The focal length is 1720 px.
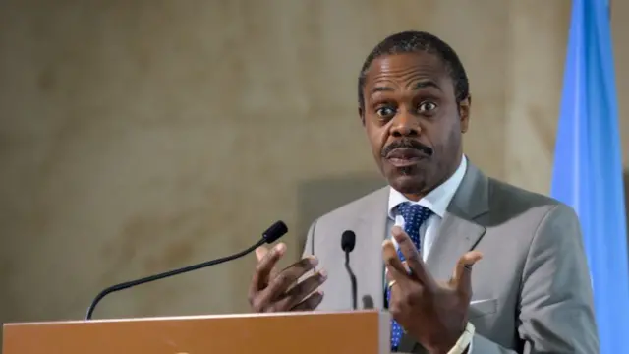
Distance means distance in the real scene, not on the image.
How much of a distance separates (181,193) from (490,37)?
4.54ft

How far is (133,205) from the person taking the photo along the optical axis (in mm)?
6953

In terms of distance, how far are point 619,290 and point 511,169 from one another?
3.85 feet

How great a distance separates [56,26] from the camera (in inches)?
287

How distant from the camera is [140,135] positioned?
7.02 m

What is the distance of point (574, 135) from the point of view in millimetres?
5527

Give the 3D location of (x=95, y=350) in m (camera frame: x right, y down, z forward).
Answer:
(-0.40, 0.31, 3.12)

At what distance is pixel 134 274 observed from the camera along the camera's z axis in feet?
22.5

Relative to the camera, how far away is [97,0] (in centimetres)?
727

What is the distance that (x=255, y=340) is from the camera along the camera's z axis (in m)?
2.92

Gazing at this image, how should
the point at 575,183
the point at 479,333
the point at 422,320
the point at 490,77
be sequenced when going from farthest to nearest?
the point at 490,77, the point at 575,183, the point at 479,333, the point at 422,320

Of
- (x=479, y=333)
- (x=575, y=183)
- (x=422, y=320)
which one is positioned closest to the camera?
(x=422, y=320)

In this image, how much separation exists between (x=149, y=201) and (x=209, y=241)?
323mm

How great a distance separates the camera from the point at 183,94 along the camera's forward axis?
6.99 meters

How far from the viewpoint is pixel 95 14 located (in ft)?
23.8

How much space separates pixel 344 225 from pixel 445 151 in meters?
0.54

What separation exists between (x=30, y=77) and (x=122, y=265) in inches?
38.7

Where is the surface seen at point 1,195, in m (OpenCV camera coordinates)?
(-1.31, 0.08, 7.21)

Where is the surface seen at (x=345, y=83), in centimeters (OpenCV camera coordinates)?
(12, -37, 675)

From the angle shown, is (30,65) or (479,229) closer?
(479,229)

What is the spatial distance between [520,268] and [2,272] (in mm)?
3305

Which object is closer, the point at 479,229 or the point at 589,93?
the point at 479,229

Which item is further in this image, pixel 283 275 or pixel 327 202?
pixel 327 202
